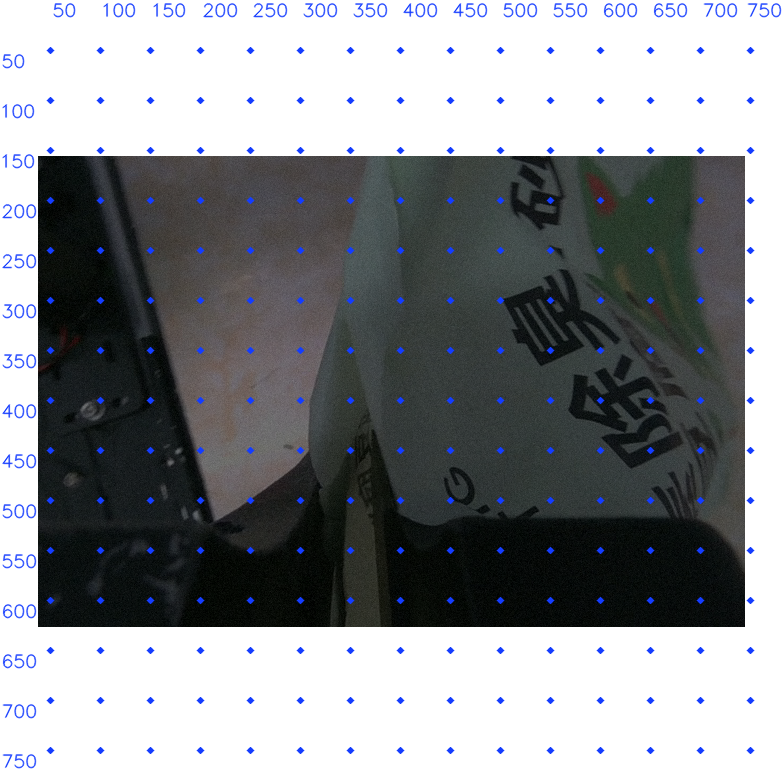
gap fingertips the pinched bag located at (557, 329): 71 millimeters
